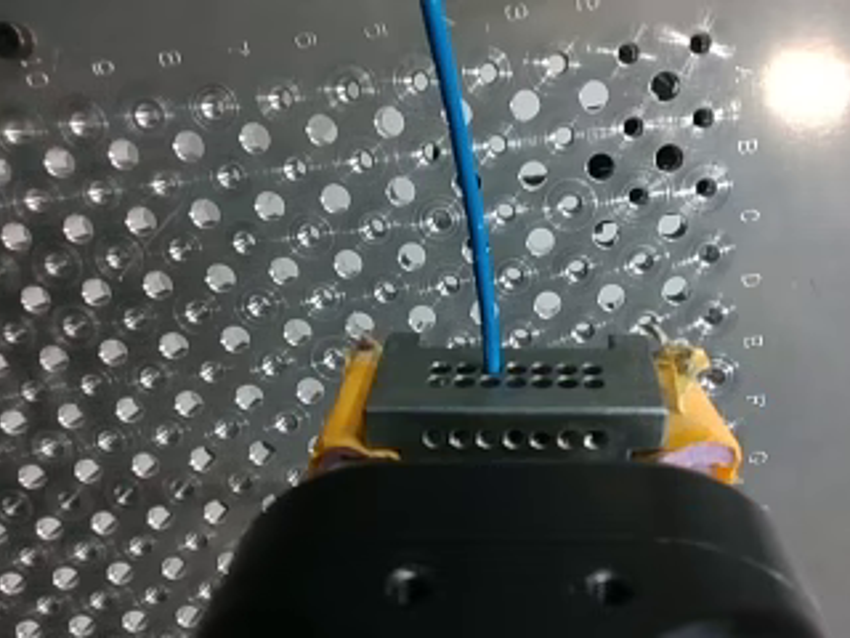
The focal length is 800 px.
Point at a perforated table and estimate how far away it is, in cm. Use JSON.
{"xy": [112, 264], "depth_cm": 25.2}
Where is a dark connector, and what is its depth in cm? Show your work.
Position in the image: (511, 389)
Edge pixels: (368, 395), (663, 399)
Apparent span = sqrt((663 - 368)^2 + (399 - 395)^2) = 295 px
Physical span: about 4.2 cm
Distance = focal length * physical span / apparent span = 800 * 4.2 / 295 = 11.4 cm
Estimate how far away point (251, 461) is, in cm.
27.2
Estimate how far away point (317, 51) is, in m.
0.23
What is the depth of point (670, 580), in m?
0.07
